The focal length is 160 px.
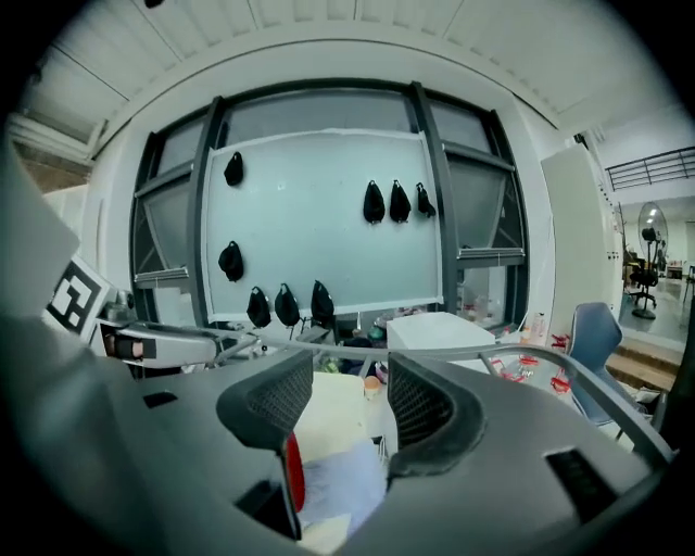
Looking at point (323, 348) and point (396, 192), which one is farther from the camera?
point (396, 192)

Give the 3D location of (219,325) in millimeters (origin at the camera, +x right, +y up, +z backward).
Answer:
(-948, -395, -996)

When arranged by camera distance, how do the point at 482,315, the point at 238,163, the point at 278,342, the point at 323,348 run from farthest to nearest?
1. the point at 482,315
2. the point at 238,163
3. the point at 278,342
4. the point at 323,348

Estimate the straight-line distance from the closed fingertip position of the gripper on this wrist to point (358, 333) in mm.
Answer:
1271

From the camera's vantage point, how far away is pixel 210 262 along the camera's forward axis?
3.100 ft

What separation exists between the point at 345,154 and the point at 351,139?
0.137 m

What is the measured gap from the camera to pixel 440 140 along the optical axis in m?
0.889

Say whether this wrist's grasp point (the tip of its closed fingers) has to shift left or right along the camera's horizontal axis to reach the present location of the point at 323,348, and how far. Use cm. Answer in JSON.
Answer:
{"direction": "left", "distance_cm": 5.0}

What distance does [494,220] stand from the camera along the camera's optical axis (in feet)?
3.646

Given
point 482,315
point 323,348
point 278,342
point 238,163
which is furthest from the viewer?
point 482,315

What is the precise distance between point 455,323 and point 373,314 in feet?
2.618

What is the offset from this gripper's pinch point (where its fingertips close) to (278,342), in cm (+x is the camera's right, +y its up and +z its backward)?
(-17.5, -13.1, -28.1)

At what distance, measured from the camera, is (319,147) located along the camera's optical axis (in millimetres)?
946

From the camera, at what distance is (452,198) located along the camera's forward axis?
917mm

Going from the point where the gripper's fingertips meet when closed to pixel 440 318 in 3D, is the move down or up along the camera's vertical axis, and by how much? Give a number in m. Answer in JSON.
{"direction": "down", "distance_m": 0.131}

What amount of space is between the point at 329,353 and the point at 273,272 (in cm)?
80.3

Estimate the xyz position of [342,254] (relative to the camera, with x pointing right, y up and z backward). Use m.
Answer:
(-0.038, 0.105, -1.003)

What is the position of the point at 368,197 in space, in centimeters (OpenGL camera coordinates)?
(12.3, 46.2, -96.1)

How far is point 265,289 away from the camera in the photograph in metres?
0.984

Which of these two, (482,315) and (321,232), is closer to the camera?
(321,232)

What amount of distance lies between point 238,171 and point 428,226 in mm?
1354

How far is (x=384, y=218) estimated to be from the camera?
39.58 inches

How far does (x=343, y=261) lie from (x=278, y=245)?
420 mm

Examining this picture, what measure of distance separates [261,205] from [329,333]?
89.5 centimetres

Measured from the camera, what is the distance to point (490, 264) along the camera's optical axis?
1.000 metres

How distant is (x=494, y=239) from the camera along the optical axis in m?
1.143
